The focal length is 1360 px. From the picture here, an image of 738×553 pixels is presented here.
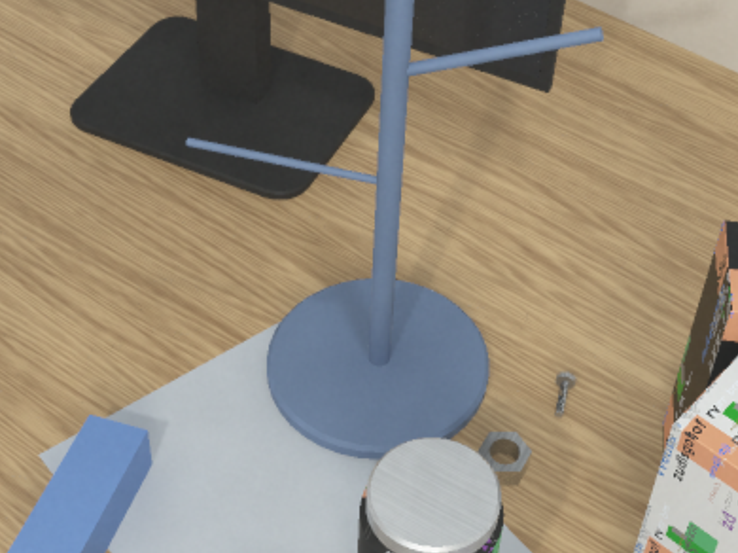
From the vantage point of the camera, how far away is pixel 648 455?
940mm

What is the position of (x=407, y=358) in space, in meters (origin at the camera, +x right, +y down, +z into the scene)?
(0.028, 0.058, 0.974)

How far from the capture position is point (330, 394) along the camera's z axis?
3.120 feet

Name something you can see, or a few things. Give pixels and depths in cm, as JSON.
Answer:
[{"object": "nut", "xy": [509, 447], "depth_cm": 93.1}, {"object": "box", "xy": [723, 504], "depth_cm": 73.0}]

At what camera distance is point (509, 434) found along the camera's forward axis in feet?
3.045

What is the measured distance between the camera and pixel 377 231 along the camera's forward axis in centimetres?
87.3

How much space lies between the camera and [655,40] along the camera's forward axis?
1.264 m

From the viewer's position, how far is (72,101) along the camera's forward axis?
1174 mm

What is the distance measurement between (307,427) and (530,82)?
302mm

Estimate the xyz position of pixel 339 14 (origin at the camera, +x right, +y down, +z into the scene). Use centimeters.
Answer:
(-2.3, -20.2, 104.2)

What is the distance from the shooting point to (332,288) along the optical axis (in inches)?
40.07

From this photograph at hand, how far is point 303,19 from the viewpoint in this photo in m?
1.265
